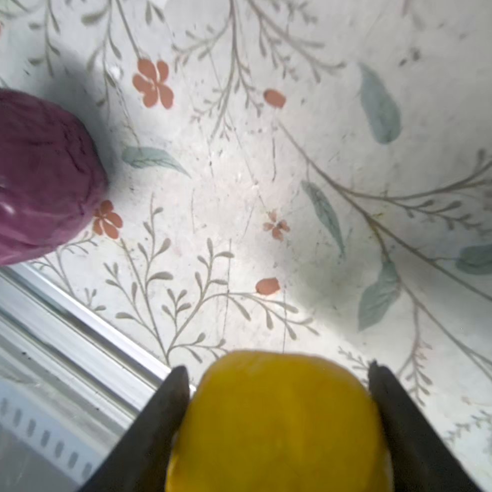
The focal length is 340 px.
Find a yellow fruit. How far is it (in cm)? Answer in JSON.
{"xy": [281, 429], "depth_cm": 6.9}
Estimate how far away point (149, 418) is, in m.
0.074
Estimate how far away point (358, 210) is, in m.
0.120
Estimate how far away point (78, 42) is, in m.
0.130
